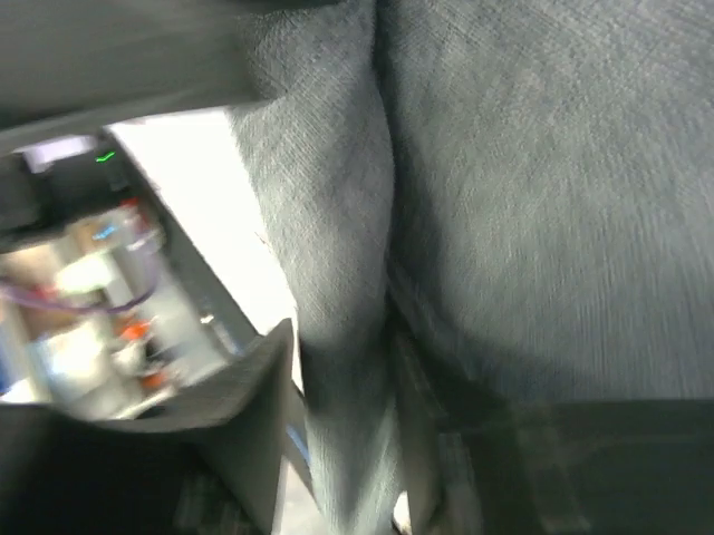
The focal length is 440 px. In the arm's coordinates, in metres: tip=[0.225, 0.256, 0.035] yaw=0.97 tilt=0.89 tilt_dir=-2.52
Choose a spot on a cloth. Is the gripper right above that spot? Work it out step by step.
Cloth: pixel (492, 164)
Going straight down, the gripper lands at: (386, 302)
Error right in the picture: about 0.036 m
Error up in the picture: about 0.063 m
Picture right, in the arm's axes = (cos(yaw), sin(yaw)) = (cos(0.97), sin(0.97)) = (0.565, 0.825)
Picture up, in the arm's axes = (-sin(yaw), cos(yaw)) = (-0.825, 0.565)
Move = error right * picture right + error up * picture up = 0.036 * (0.565, 0.825) + 0.063 * (-0.825, 0.565) = (-0.032, 0.065) m
Goal = tip + move = (0.225, 0.256) + (-0.032, 0.065) = (0.193, 0.321) m
Length of the move = sqrt((-0.032)^2 + 0.065^2) = 0.072 m
Lined up (within 0.02 m)? 0.072 >= 0.02, so no
